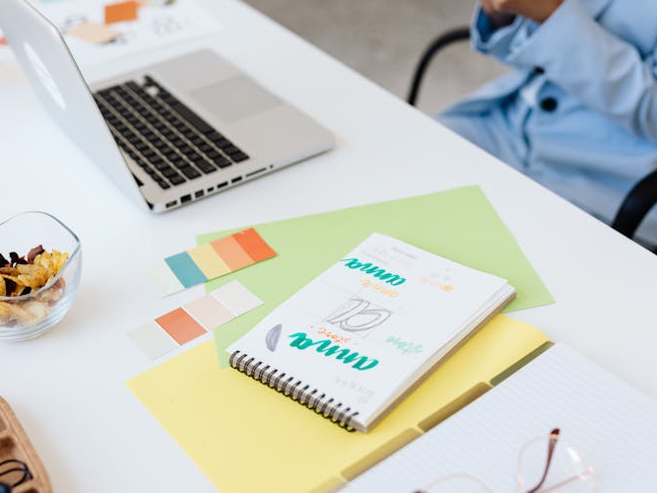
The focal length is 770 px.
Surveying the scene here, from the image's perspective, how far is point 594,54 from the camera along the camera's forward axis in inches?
44.1

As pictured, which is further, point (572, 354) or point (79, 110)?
point (79, 110)

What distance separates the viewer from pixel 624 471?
23.0 inches

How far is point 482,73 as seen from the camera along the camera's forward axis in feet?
8.99

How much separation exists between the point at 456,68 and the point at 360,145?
1.83 metres

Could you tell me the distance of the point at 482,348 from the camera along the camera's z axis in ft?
2.35

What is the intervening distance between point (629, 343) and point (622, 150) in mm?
597

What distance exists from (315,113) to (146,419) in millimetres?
562

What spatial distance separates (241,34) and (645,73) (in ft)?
2.15

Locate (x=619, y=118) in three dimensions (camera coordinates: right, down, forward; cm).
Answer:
(45, -20, 117)

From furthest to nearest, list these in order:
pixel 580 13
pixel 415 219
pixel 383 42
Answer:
pixel 383 42 > pixel 580 13 > pixel 415 219

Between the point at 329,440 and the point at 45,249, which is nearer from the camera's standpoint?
the point at 329,440

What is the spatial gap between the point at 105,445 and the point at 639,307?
1.71 ft

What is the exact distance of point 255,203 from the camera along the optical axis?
93 cm

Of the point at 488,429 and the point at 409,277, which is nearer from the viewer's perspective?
the point at 488,429

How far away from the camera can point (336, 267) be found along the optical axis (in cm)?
81

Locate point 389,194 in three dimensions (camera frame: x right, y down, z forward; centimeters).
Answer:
(7, -6, 94)

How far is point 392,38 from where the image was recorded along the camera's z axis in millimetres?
2920

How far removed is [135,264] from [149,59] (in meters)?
0.51

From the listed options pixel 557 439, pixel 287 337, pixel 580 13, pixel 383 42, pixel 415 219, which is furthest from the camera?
pixel 383 42

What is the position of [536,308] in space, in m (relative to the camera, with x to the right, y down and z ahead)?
(0.21, 0.06, 0.76)

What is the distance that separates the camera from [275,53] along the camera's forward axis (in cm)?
126

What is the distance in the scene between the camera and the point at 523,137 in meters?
1.35
